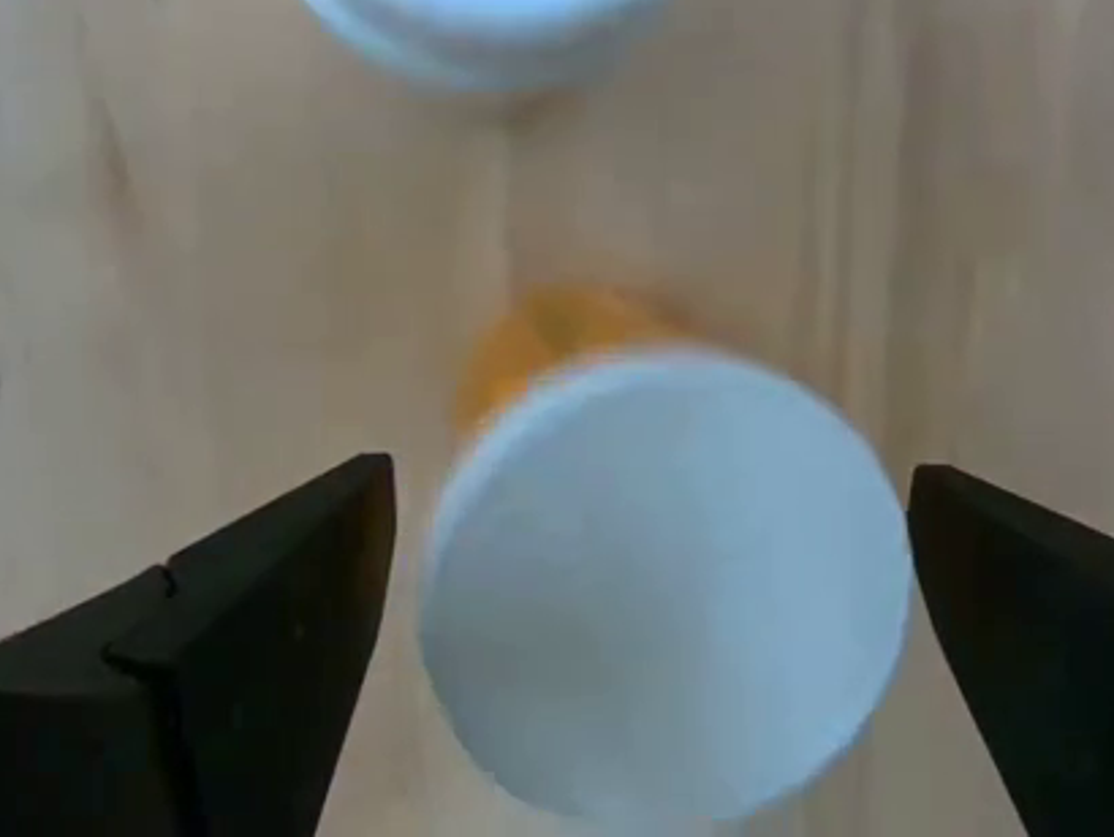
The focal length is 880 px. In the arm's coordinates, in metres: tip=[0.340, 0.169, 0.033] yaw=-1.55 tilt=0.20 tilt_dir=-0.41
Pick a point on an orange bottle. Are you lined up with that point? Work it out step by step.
Orange bottle: pixel (664, 577)
Where the gripper would land: (668, 509)
Gap right in the picture ≈ -0.006 m
Gap up in the picture ≈ 0.006 m, ignoring height (the point only appears below the landing spot because of the viewpoint)
Picture right, in the arm's axes = (cos(yaw), sin(yaw)) = (cos(-1.55), sin(-1.55)) = (0.021, -1.000)
Picture up, in the arm's axes = (-sin(yaw), cos(yaw)) = (1.000, 0.021)
Move = gap right × picture right + gap up × picture up = -0.006 × (0.021, -1.000) + 0.006 × (1.000, 0.021) = (0.006, 0.006) m
Target = tip + move = (0.340, 0.169) + (0.006, 0.006) = (0.346, 0.175) m
Length of the move = √(0.006² + 0.006²) = 0.008 m
Lined up (within 0.02 m)? 0.008 < 0.02, so yes
